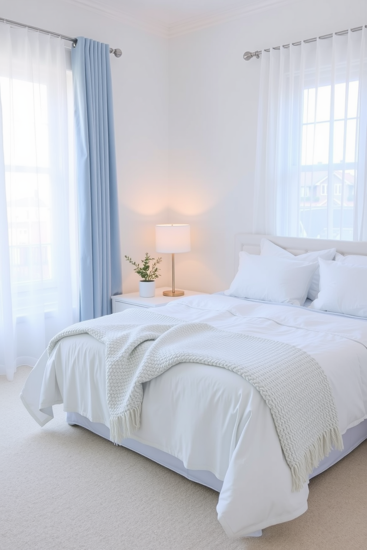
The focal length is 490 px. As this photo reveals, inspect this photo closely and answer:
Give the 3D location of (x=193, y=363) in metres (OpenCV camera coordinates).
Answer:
(0.04, 0.38, 2.10)

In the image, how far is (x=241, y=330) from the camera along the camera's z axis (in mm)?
2527

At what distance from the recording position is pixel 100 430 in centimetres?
260

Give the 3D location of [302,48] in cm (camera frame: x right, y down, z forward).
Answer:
(86, -164, 354)

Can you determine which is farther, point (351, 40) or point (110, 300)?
point (110, 300)

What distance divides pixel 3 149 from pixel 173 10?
74.1 inches

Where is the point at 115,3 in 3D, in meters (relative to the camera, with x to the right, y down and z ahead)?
(-0.53, -2.13, 3.83)

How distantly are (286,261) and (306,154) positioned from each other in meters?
0.85

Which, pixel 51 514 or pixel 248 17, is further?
pixel 248 17

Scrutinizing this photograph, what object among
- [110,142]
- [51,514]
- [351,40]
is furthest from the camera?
[110,142]

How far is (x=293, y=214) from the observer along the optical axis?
3703 millimetres

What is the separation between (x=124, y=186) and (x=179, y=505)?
2.86m

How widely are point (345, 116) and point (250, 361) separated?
2.14 meters

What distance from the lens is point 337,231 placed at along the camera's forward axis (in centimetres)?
350

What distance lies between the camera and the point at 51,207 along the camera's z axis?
12.1ft

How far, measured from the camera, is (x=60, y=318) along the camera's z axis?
3.81 metres

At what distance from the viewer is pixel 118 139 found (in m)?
4.17

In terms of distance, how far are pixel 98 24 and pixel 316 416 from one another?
11.2 ft

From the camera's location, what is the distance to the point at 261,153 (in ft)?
12.7

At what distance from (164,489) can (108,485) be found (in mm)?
260

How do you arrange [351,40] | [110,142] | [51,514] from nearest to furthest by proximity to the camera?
[51,514] < [351,40] < [110,142]

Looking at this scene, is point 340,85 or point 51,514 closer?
point 51,514

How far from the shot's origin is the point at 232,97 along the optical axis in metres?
4.08
